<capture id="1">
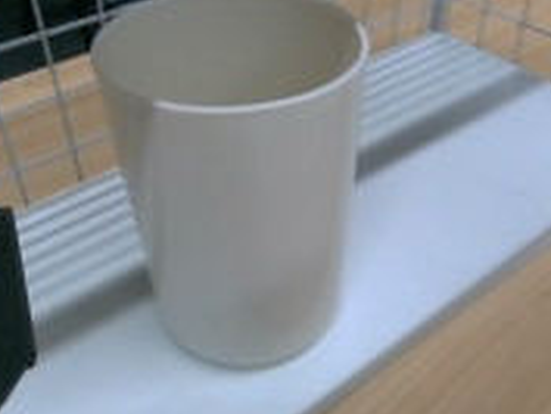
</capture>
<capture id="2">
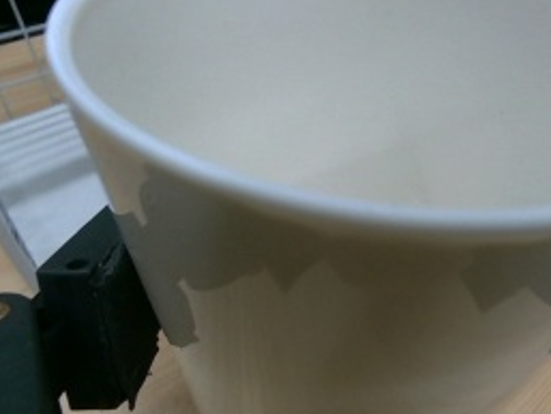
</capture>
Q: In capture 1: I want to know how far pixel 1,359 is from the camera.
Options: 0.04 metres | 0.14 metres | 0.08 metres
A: 0.08 metres
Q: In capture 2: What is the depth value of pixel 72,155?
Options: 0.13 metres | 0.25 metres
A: 0.25 metres
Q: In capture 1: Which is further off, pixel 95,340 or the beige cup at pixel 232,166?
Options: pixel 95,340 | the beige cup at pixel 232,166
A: pixel 95,340
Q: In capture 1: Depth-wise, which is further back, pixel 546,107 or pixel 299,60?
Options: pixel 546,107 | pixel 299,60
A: pixel 546,107
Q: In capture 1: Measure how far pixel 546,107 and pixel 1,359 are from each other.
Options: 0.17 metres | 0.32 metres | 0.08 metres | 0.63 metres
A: 0.32 metres
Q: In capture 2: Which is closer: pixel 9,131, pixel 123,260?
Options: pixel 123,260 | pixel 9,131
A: pixel 123,260
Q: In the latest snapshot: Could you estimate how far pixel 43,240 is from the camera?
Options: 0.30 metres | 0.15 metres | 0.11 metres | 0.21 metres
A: 0.21 metres
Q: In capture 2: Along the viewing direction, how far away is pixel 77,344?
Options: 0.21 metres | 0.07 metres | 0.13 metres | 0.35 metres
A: 0.07 metres
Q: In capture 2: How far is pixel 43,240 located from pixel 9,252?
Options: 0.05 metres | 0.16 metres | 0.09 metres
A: 0.05 metres
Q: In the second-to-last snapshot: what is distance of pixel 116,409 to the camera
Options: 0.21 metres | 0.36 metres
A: 0.21 metres
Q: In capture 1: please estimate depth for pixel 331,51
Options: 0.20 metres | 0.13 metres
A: 0.20 metres
